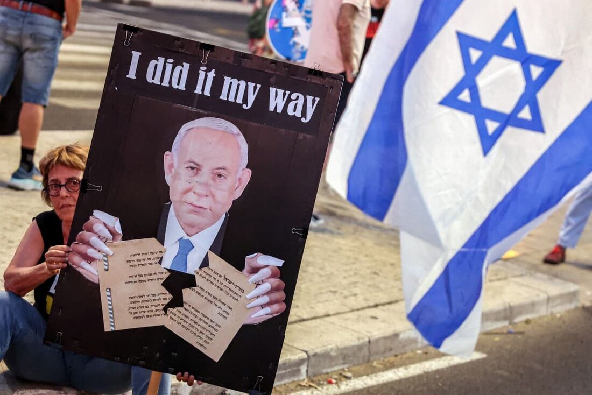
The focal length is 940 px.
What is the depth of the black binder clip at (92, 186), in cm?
318.8
